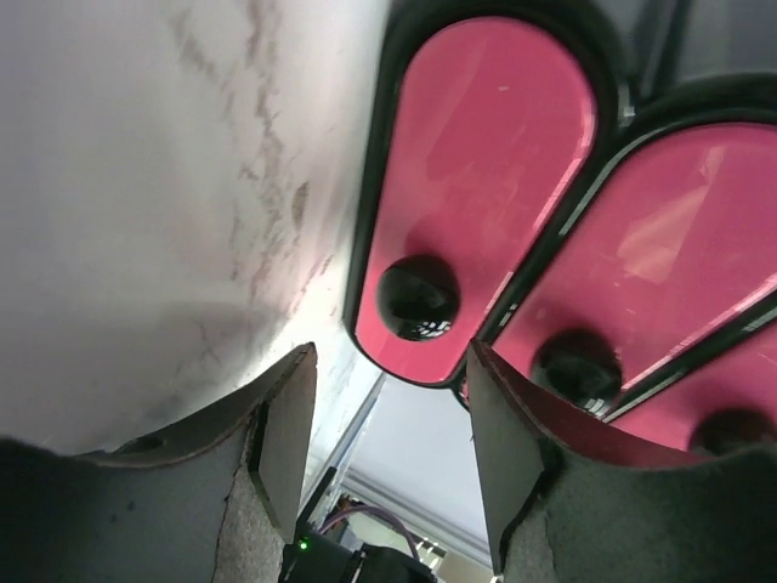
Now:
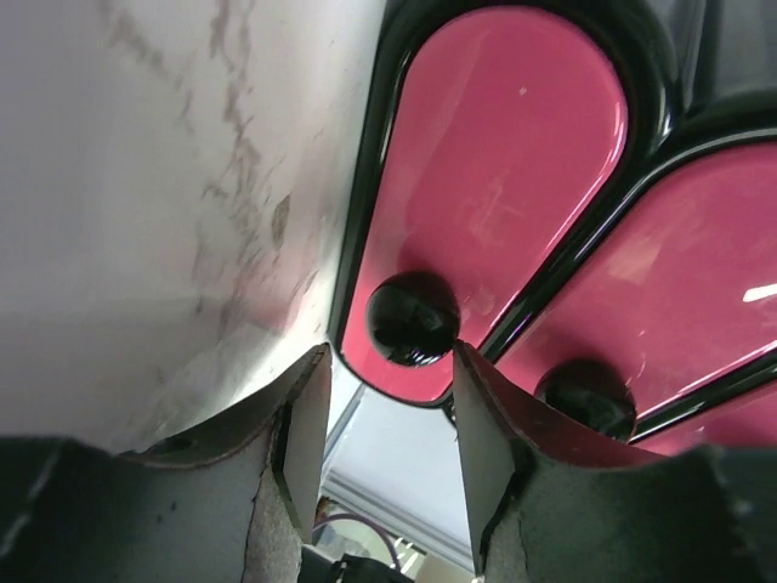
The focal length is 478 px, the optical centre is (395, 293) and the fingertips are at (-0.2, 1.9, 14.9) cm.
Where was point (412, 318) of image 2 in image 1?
[417, 298]
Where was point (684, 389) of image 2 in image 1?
[667, 354]
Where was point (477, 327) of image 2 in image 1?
[477, 304]
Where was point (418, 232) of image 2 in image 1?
[421, 219]
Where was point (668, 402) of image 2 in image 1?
[654, 368]
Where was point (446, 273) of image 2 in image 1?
[447, 256]
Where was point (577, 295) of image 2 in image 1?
[565, 270]
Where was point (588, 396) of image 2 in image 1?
[578, 362]
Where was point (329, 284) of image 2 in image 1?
[344, 268]
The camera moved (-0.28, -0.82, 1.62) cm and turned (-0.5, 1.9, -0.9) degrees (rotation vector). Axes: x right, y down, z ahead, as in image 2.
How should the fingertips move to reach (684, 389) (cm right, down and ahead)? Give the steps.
In image 1: (667, 354)
Lens distortion: small
With the camera's turn undone = (667, 354) rotated by (0.5, -1.9, 0.9) degrees = (645, 353)
Parallax in x = 645 − 684 = -39 px
Pixels from centre = 645 − 395 = 250 px
Depth = (focal length × move right − pixels from centre × move ahead) ÷ parallax = (478 × (-0.28) − 250 × 1.62) ÷ (-39) = (-133.84 − 405) ÷ (-39) = -538.84 ÷ (-39) = 13.8 cm
Right of the camera = (x − centre x) × depth ÷ focal length = (684 − 395) × 13.8 ÷ 478 = 8.3 cm
Down from the camera = (y − centre y) × depth ÷ focal length = (389 − 293) × 13.8 ÷ 478 = 2.8 cm
From the fingertips = (right, down, depth) − fingertips = (8.3, 2.8, 13.8) − (-0.2, 1.9, 14.9) = (8.5, 0.9, -1.1) cm
Between the fingers? no
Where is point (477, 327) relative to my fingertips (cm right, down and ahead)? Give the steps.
In image 1: (477, 304)
Lens distortion: small
With the camera's turn undone = (477, 304) rotated by (0.5, -1.9, 0.9) degrees = (461, 301)
Parallax in y = 301 − 327 = -26 px
Pixels from centre = 301 − 293 = 8 px
Depth = (focal length × move down − pixels from centre × move ahead) ÷ parallax = (478 × (-0.82) − 8 × 1.62) ÷ (-26) = (-391.96 − 12.96) ÷ (-26) = -404.92 ÷ (-26) = 15.6 cm
Right of the camera = (x − centre x) × depth ÷ focal length = (477 − 395) × 15.6 ÷ 478 = 2.7 cm
Down from the camera = (y − centre y) × depth ÷ focal length = (327 − 293) × 15.6 ÷ 478 = 1.1 cm
From the fingertips = (right, down, depth) − fingertips = (2.7, 1.1, 15.6) − (-0.2, 1.9, 14.9) = (2.9, -0.8, 0.7) cm
Between the fingers? maybe
